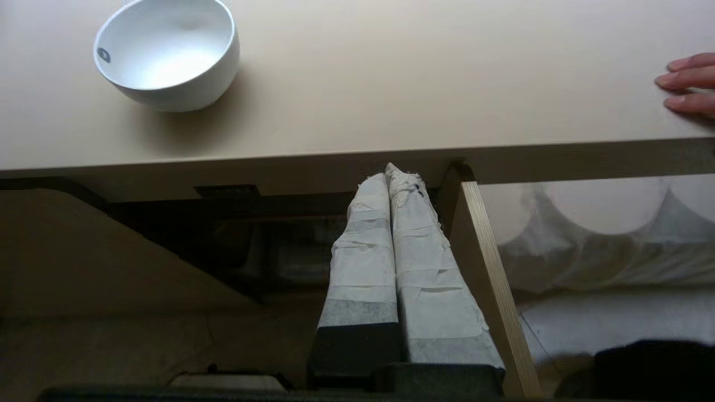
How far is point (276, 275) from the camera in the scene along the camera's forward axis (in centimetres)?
93.4

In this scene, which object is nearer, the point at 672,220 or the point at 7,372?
the point at 672,220

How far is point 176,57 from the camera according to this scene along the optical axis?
331 mm

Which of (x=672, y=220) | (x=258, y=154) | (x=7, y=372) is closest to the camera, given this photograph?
(x=258, y=154)

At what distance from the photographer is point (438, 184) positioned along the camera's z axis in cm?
37.9

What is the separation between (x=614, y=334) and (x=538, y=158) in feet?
3.18

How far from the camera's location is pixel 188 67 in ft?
1.10

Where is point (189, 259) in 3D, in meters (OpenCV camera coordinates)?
(-0.290, 0.093, 0.600)

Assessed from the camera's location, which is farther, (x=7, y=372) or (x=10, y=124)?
(x=7, y=372)

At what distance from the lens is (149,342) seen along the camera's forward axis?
1.07 m

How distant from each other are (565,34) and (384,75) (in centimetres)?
19.1

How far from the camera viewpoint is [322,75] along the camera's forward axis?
339 mm

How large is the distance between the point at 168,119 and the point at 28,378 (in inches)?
48.16

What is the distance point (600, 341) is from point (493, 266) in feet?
3.12

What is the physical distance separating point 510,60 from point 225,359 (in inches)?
42.66

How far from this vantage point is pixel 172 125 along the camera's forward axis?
0.32 m

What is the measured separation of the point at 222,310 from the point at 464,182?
1.00m

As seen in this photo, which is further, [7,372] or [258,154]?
[7,372]

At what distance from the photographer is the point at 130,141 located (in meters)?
0.31

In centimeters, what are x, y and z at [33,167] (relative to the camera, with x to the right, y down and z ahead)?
(-27.8, -3.1, 30.0)

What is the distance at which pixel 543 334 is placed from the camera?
1.01m

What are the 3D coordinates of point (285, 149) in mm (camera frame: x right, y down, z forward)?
(-65, -47, 308)

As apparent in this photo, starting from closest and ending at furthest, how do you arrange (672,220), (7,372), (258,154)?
(258,154), (672,220), (7,372)
